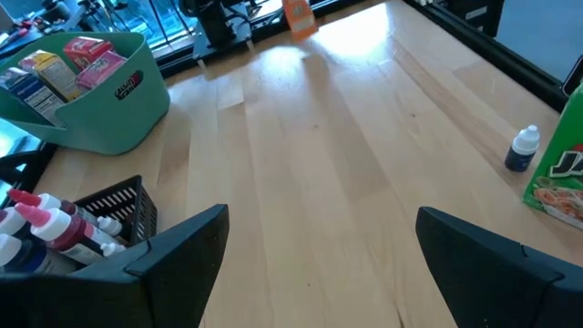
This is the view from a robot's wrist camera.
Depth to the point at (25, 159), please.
0.51 m
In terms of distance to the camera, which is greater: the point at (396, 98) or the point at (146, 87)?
the point at (146, 87)
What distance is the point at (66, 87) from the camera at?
0.48 m
